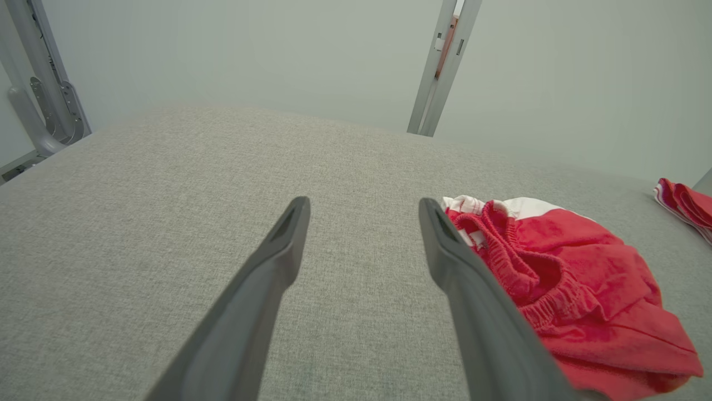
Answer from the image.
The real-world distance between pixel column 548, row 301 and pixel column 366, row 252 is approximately 12.9cm.
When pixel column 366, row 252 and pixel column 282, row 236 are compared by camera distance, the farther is pixel column 366, row 252.
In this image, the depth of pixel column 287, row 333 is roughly 17.2cm.
